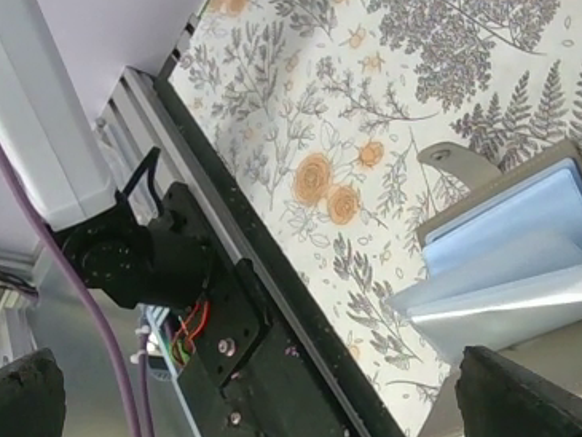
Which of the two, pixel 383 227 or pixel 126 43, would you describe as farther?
pixel 126 43

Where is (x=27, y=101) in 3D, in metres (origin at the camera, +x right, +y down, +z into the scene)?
(-0.155, -0.069, 0.407)

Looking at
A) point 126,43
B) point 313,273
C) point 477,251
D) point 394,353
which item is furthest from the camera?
point 126,43

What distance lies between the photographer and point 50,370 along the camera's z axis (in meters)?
0.134

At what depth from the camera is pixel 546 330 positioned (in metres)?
0.318

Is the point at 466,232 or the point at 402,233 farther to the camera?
the point at 402,233

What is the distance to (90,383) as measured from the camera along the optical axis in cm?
69.4

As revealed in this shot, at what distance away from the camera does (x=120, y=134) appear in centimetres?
75.9

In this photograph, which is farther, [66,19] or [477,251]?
[66,19]

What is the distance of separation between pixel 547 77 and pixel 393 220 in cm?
12.3

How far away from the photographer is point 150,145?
27.41 inches

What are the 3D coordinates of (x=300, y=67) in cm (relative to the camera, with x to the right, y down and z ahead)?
(0.7, -11.7, 55.1)

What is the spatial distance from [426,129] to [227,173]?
207 millimetres

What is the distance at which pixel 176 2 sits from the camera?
764mm

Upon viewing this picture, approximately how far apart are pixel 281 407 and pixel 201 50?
35.8 centimetres

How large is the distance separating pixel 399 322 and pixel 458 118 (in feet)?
0.423

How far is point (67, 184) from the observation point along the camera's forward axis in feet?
1.459

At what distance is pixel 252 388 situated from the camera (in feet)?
1.653

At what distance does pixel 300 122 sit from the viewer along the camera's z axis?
0.536m

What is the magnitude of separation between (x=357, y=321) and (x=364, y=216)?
0.231 ft

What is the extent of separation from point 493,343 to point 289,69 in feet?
1.002

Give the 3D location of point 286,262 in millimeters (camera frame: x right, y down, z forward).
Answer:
(-4, 33, 517)

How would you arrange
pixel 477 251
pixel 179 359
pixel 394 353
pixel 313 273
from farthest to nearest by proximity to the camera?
pixel 179 359, pixel 313 273, pixel 394 353, pixel 477 251
